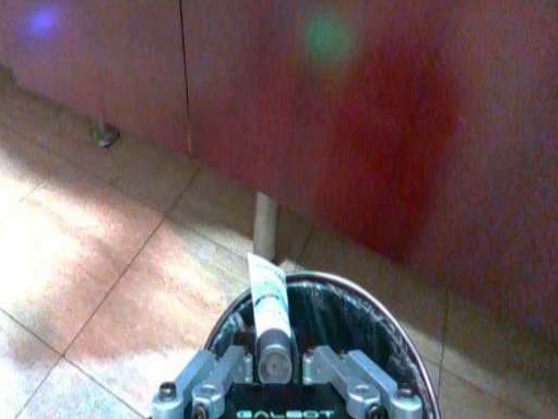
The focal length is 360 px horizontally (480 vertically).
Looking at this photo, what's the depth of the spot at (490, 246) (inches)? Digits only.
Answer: 17.9
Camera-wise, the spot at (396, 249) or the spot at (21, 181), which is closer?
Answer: spot at (396, 249)
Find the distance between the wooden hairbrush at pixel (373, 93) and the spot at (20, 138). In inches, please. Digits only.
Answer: not in this picture
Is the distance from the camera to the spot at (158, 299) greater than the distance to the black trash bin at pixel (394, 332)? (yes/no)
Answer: yes
